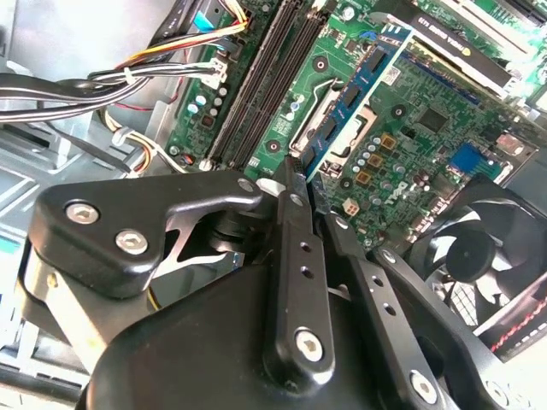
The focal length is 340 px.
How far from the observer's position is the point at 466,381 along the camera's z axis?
8.2 centimetres

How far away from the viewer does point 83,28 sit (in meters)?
0.26

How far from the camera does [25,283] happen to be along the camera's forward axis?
81 mm

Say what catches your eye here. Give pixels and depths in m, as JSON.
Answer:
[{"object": "motherboard", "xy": [410, 129], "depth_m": 0.277}]

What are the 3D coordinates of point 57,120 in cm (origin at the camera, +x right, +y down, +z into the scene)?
(-13.4, -5.1, 20.9)

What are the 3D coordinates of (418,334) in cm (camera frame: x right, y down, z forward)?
(4.4, 4.0, 10.1)

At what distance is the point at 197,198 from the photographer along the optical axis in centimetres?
9.8

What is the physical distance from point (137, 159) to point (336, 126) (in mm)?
175

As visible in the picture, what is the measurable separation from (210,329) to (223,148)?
9.00 inches

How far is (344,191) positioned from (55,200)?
10.35 inches

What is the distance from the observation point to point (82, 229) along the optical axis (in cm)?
7.0

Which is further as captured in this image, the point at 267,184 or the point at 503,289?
the point at 503,289

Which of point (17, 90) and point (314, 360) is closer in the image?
point (314, 360)

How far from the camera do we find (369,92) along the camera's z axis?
0.14 meters

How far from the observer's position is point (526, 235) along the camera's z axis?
199 mm

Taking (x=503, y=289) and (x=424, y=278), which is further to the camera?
(x=424, y=278)

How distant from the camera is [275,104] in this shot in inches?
10.54
